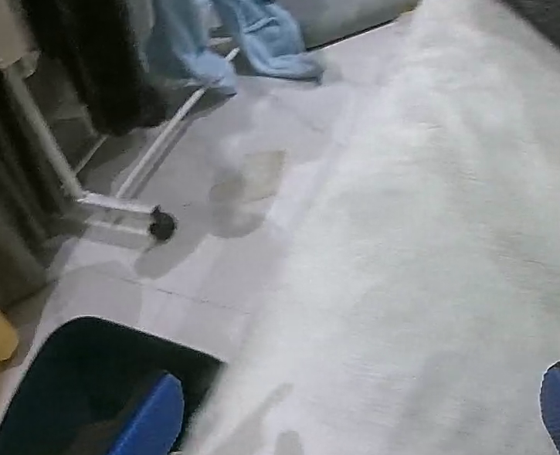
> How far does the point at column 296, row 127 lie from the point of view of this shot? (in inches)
about 39.2 inches
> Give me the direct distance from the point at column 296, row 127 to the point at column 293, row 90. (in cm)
about 15.1 centimetres
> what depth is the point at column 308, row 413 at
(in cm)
about 16.3 centimetres
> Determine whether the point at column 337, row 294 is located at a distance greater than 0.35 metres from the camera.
no
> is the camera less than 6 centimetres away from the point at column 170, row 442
no
